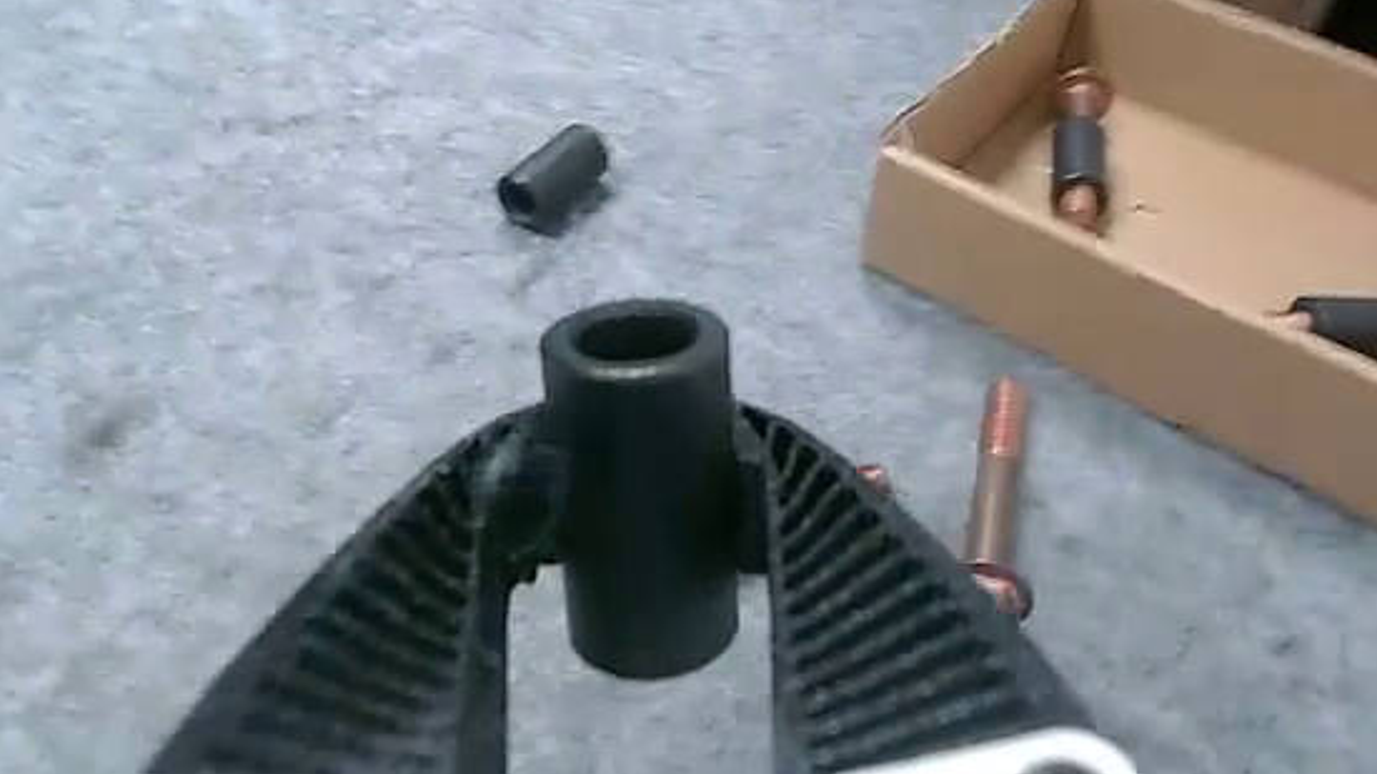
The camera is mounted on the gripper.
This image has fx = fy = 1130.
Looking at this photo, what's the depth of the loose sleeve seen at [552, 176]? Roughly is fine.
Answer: 31cm
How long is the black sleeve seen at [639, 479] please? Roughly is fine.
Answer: 4cm
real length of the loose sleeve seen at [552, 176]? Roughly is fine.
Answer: 4cm
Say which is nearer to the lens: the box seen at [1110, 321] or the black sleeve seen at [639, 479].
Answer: the black sleeve
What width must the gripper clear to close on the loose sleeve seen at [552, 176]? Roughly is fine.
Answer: 2cm
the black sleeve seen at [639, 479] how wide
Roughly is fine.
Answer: 2cm
